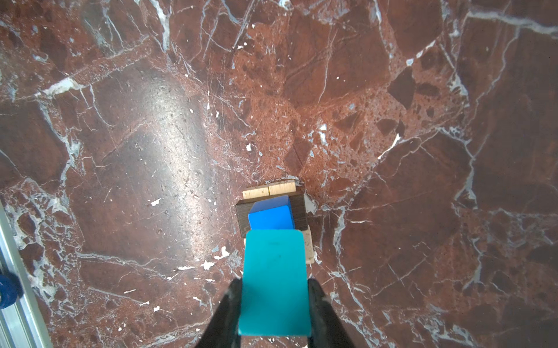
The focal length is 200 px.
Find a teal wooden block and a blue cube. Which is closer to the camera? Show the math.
Teal wooden block: at (274, 305), depth ≈ 8.3 cm
Blue cube: at (270, 215), depth ≈ 13.7 cm
Depths: 8.3 < 13.7
Closer to the camera: teal wooden block
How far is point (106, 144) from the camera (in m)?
0.202
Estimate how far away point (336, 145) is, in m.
0.186
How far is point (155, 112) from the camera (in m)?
0.194
